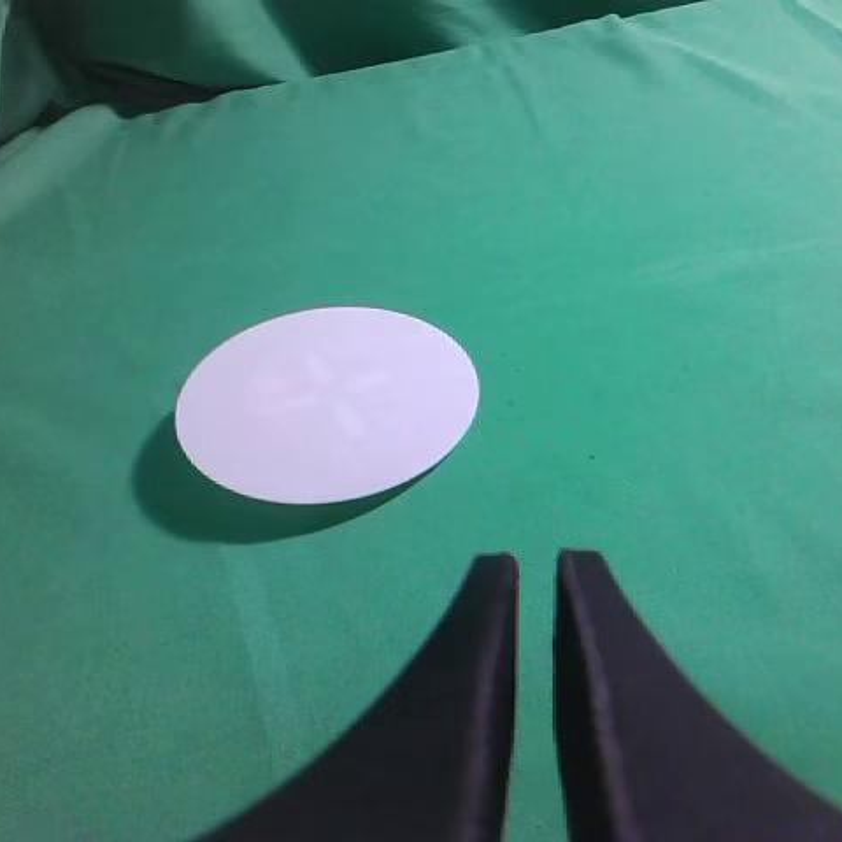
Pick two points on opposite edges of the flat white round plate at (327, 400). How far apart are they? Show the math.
Actual span ≈ 11.7 cm
Edge pixels: (176, 422), (480, 388)
Apparent span = √((480 - 176)² + (422 - 388)²) = 306 px
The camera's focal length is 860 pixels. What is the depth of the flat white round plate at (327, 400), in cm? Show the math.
Depth = focal length · actual span / apparent span = 860 · 11.7 / 306 = 32.9 cm
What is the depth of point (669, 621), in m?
0.26
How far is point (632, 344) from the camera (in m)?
0.36
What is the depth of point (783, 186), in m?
0.44
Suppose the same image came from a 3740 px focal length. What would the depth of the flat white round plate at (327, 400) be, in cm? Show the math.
Depth = focal length · actual span / apparent span = 3740 · 11.7 / 306 = 143.0 cm
